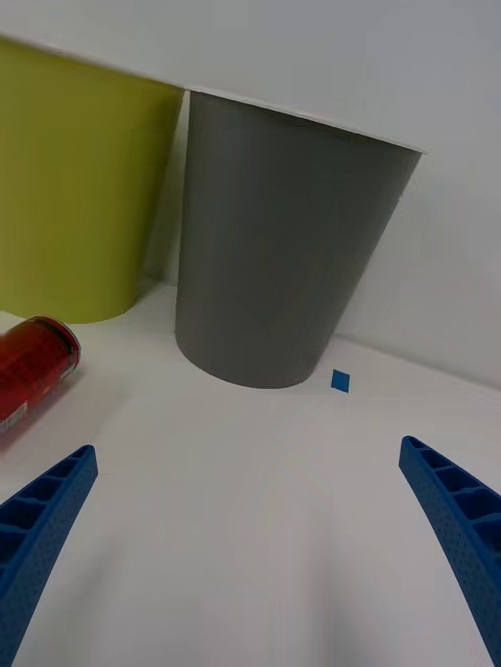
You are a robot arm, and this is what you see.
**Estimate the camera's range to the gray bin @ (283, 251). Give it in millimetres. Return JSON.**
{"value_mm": 312}

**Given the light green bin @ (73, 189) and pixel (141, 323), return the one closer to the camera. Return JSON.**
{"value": "light green bin @ (73, 189)"}

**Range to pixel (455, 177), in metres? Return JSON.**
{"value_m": 0.417}

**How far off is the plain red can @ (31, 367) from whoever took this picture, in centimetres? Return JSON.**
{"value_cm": 27.1}

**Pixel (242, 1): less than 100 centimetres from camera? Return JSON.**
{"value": true}

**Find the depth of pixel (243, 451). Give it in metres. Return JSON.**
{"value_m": 0.310}

